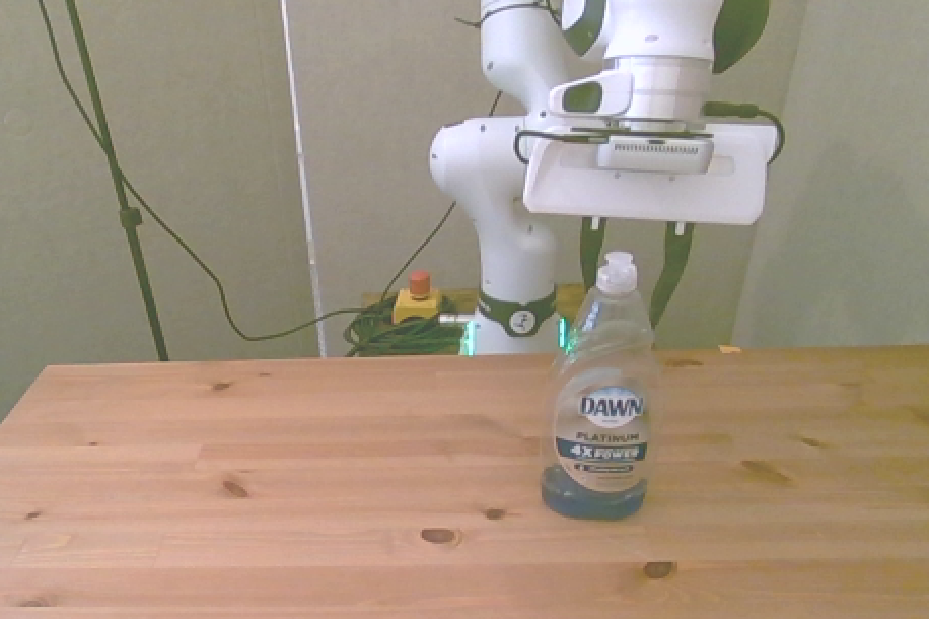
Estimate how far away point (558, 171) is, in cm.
68.1
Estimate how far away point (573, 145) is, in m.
0.672
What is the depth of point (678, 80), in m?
0.618
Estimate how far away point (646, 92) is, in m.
0.625
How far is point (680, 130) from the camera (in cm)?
65.1
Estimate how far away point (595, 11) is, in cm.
66.0
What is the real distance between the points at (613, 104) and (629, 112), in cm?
1.5
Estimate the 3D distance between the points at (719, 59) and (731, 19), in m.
0.036
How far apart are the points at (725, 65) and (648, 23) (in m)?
0.154
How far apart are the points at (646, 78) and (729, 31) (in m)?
0.138
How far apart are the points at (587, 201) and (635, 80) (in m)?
0.102
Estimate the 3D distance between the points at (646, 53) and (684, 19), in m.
0.035
